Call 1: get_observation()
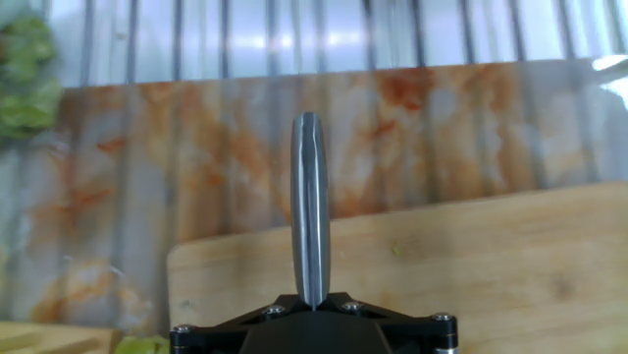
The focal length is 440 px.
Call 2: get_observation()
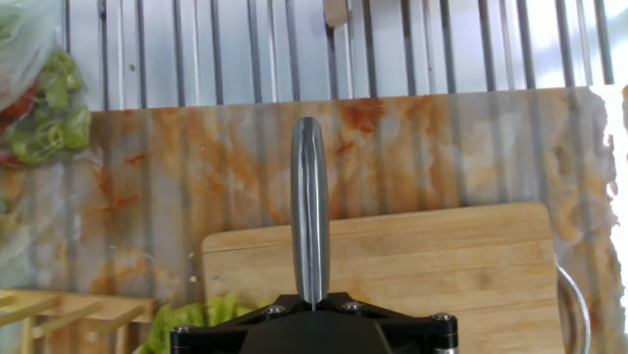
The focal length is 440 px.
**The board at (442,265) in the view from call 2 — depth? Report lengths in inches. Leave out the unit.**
17.0

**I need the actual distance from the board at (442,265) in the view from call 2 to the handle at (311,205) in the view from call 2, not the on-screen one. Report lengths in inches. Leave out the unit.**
12.1

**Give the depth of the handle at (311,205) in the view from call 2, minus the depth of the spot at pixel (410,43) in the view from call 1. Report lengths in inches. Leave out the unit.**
-8.3

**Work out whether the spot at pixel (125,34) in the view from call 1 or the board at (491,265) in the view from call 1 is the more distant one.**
spot at pixel (125,34) in the view from call 1

